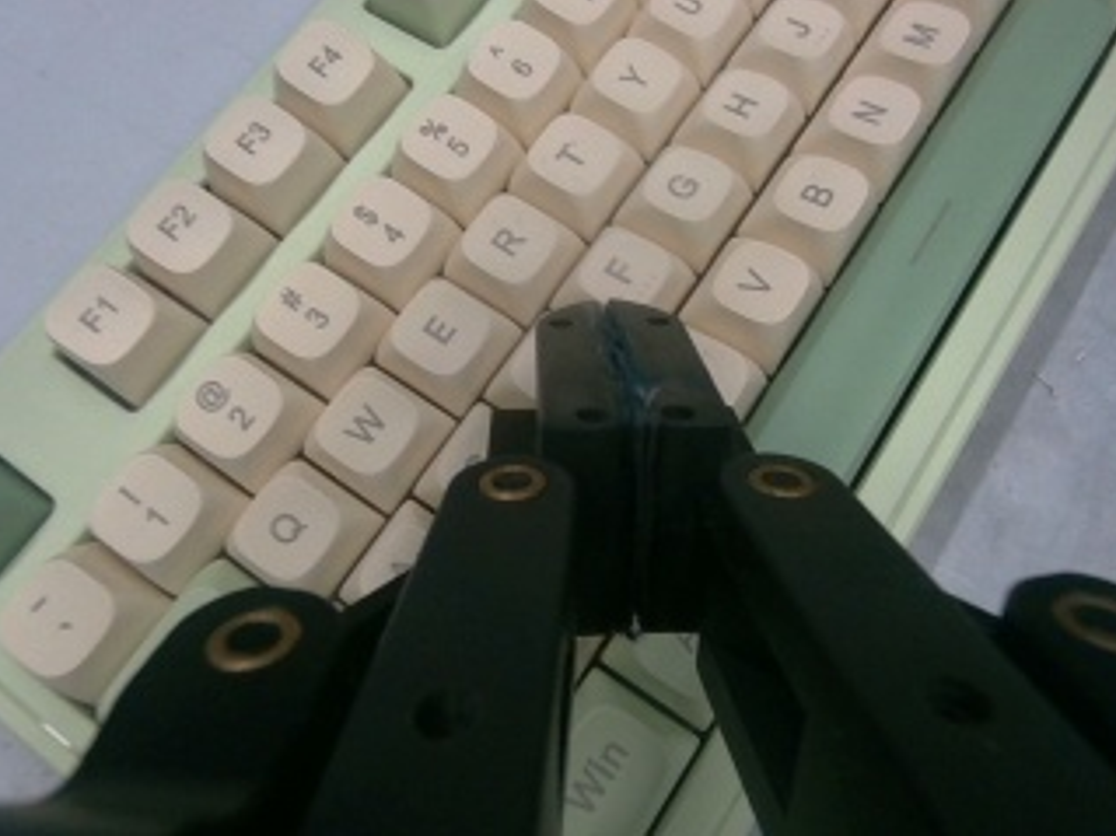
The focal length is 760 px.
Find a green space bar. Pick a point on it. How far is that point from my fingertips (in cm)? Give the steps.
Where the fingertips would meet: at (597, 384), depth ≈ 10.8 cm
Green space bar: at (827, 407), depth ≈ 11.3 cm
Ahead = object depth − fingertip depth = 11.3 − 10.8 = 0.5 cm
Right of the fingertips ≈ 3.4 cm
Down from the fingertips ≈ 0.3 cm
Total distance = √(ahead² + right² + down²) = √(0.5² + 3.4² + 0.3²) = 3.4 cm
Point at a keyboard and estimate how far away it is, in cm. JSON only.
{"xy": [806, 169], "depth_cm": 12.4}
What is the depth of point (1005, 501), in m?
0.132
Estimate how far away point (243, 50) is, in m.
0.187
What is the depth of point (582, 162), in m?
0.127
